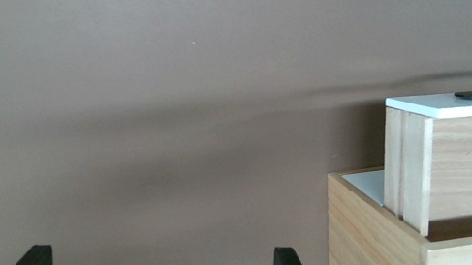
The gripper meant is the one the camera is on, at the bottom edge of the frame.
- Tell me whether the jaws would still fall short of the drawer at column 456, row 158 once pushed 380 mm along their axis.
- No
- Tell me whether the jaws would still fall short of the box at column 369, row 234 once pushed 100 mm along their axis.
- Yes
- how far is the box at column 369, row 234 off the gripper centerline, left or right, in mm?
- 224 mm to the right
- Relative to the hand, does the drawer at column 456, row 158 fall on the left or right?
- Right
